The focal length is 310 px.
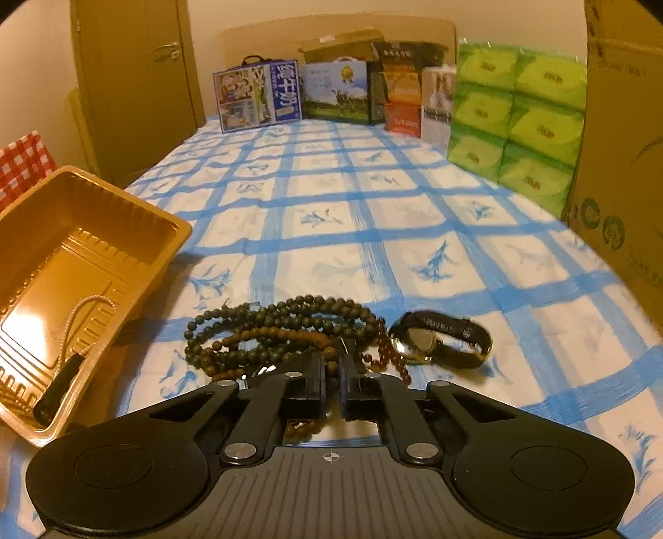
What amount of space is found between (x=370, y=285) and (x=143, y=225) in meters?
0.261

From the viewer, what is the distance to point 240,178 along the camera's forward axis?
0.531m

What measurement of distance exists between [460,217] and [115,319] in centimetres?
39.5

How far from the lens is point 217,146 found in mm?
769

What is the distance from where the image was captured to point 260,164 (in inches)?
23.02

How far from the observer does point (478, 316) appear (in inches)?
9.27

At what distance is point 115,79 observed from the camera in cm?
134.2

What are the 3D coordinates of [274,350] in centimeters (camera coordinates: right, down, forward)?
(-4.0, 4.5, 21.4)

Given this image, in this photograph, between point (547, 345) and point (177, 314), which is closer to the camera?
point (547, 345)

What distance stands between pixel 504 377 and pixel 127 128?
7.801ft

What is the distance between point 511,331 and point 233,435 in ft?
0.758

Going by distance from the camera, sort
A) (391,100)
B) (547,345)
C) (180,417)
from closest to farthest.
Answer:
(180,417) → (547,345) → (391,100)

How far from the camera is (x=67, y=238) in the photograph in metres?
0.273

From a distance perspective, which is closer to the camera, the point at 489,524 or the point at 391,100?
the point at 489,524

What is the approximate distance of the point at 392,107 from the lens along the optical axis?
71.0 cm

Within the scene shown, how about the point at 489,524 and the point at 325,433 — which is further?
the point at 325,433

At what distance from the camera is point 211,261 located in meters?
0.327

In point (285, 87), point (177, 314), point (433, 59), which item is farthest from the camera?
point (285, 87)

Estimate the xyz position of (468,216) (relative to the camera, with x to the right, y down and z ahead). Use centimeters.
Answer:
(17.9, -9.1, 36.8)

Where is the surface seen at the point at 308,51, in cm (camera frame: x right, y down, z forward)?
(-11.1, -120.0, 124.5)

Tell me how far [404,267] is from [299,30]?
1.753 meters

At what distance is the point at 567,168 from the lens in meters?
0.316

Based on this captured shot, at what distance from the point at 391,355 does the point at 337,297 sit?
0.253ft
